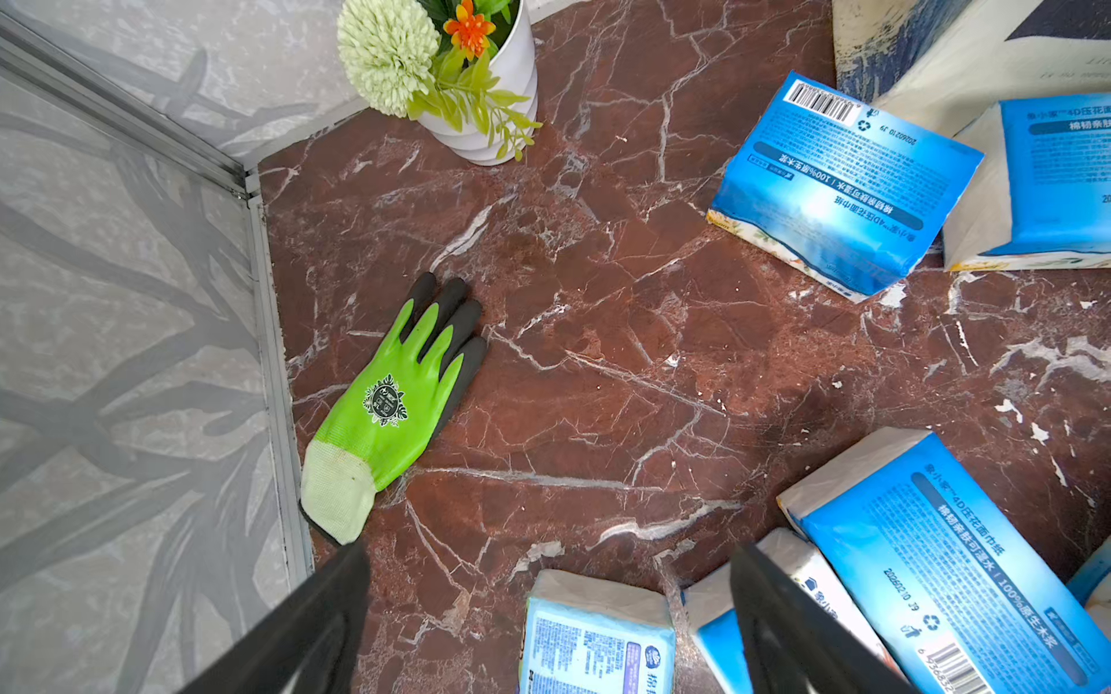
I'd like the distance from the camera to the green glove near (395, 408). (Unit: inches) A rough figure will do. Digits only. 14
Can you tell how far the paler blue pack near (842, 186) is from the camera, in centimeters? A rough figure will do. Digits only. 25
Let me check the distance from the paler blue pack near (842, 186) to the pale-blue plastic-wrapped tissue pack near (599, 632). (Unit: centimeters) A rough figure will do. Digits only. 32
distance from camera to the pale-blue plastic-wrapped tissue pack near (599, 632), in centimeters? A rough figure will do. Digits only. 26
